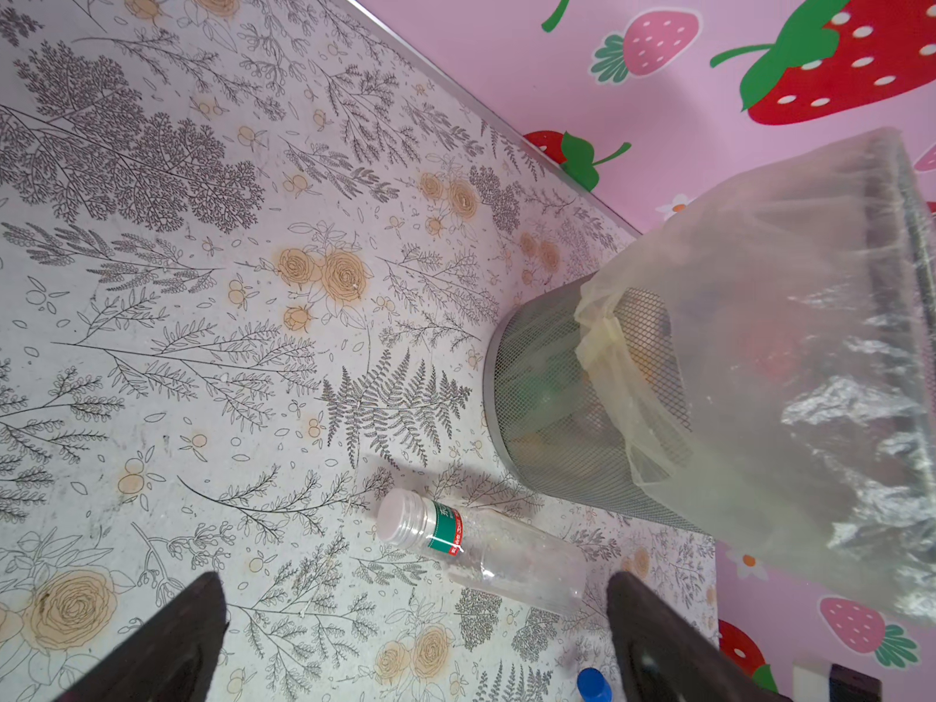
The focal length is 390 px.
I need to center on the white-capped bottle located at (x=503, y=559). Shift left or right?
Right
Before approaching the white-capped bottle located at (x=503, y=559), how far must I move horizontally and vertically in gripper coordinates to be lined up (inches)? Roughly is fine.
Right 3 inches, down 7 inches
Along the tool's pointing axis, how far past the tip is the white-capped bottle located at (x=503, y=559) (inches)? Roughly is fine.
6 inches
